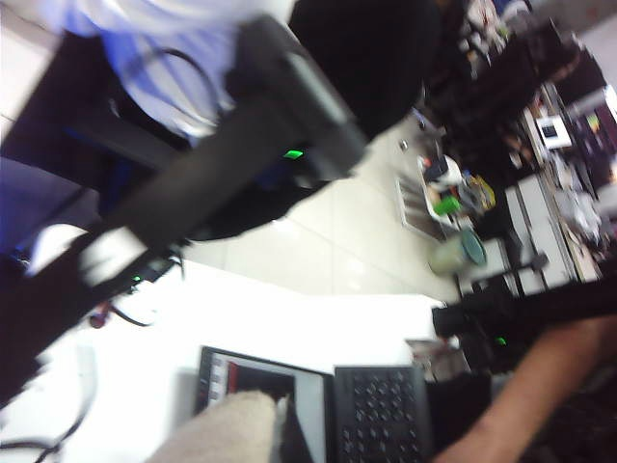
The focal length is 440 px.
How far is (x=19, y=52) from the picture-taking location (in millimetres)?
569

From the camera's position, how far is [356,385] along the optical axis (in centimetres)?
54.7

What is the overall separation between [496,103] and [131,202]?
5.356 ft

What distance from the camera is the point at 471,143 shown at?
5.445ft

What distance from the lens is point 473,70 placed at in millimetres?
1655

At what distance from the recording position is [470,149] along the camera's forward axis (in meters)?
1.66

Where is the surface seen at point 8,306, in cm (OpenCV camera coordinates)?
(-14.5, 3.5, 20.6)

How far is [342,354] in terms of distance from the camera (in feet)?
1.94

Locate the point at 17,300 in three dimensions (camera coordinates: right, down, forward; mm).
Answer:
(-141, 32, 207)

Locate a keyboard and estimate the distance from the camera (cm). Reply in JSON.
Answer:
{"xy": [381, 416], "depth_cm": 54.2}

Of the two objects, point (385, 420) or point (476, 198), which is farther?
point (476, 198)

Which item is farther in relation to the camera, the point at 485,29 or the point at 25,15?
the point at 485,29

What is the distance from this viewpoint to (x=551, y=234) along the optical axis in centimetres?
134.3

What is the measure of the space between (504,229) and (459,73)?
645 mm

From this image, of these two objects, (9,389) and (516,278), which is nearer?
(9,389)

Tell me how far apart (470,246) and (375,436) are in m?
1.01

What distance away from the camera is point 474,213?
146.3 cm

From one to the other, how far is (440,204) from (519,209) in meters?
0.27
